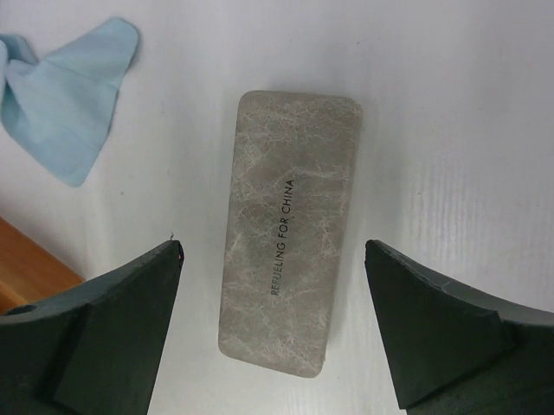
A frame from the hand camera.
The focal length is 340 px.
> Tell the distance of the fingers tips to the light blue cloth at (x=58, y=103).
The gap is 193 millimetres.
